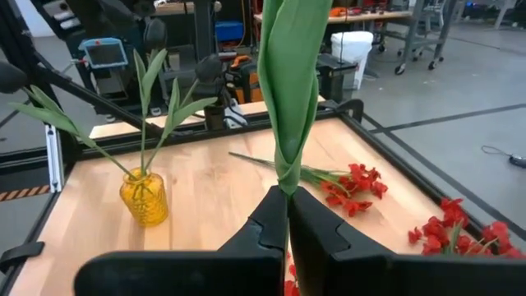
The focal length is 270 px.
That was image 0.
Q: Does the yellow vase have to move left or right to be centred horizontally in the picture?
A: right
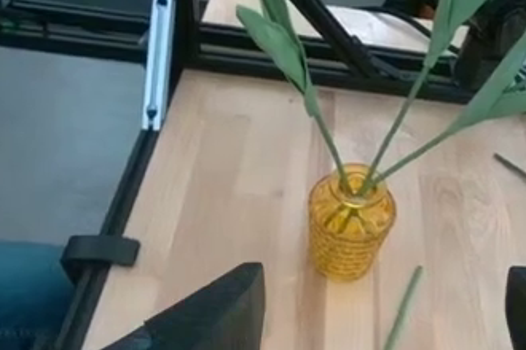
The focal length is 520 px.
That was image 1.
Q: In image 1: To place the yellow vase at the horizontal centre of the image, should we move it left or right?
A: left
